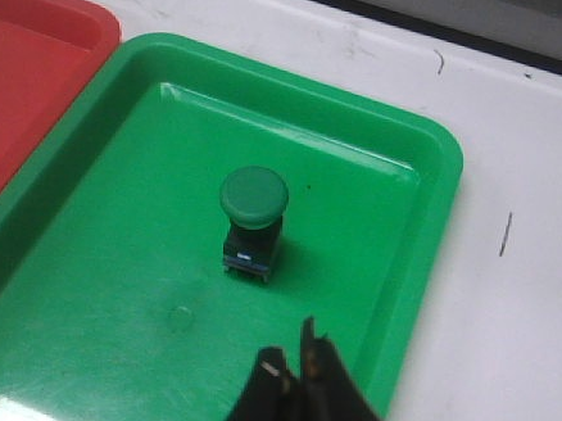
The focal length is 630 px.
the green button seen at [254, 191] real width:
4cm.
the green button seen at [254, 191] depth (from camera):
34cm.
